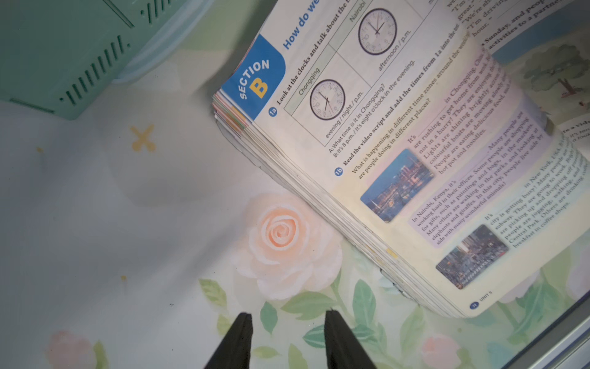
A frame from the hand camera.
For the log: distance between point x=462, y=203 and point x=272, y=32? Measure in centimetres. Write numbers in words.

Seventeen centimetres

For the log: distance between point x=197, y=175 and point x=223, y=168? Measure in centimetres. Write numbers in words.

Two centimetres

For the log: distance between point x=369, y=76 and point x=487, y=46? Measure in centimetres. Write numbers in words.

Eight centimetres

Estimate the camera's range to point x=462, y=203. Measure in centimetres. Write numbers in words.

Fifteen centimetres

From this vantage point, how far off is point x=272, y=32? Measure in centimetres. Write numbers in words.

Fourteen centimetres

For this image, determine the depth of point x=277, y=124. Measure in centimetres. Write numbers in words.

Fifteen centimetres

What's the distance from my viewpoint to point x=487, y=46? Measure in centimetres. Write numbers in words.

Fourteen centimetres

